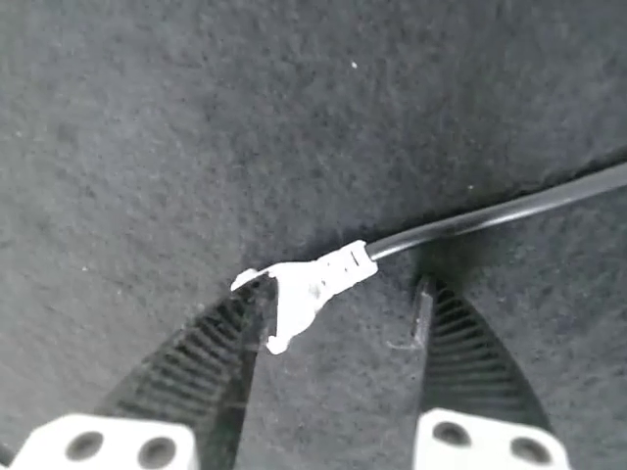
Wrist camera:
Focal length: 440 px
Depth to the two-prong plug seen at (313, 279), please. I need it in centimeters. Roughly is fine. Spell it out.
Twelve centimetres.
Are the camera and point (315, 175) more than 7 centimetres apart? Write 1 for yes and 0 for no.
1
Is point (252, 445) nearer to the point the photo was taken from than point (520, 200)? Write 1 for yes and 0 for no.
0
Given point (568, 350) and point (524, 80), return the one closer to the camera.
Point (524, 80).
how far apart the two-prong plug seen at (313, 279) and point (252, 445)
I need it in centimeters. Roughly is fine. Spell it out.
Eight centimetres.
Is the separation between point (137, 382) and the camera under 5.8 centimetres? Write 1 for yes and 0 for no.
0
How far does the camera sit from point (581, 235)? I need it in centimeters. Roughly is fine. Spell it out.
Ten centimetres.
